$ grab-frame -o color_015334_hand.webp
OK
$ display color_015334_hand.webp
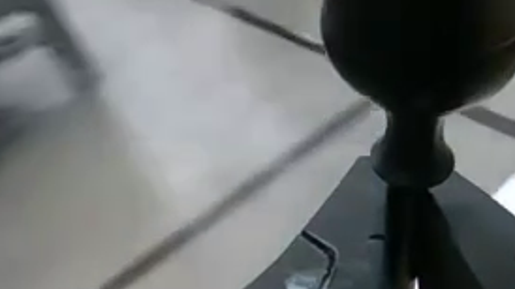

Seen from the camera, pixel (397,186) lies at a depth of 0.1 m.
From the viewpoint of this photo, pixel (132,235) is 2.0 m away.
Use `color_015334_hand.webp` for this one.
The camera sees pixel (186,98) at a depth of 2.6 m.
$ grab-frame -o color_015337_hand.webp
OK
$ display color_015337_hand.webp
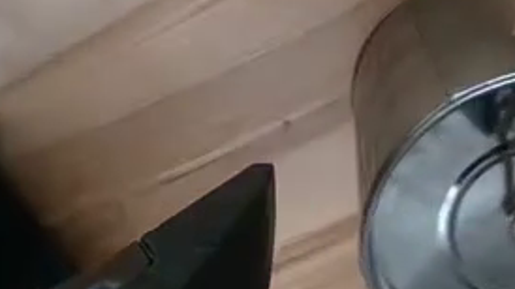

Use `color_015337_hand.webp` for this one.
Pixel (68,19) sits 0.2 m from the camera.
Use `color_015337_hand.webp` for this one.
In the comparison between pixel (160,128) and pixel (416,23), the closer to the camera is pixel (416,23).
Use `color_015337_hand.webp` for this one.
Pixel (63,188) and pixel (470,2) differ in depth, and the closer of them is pixel (470,2).
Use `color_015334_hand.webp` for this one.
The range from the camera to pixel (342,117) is 2.2 m.
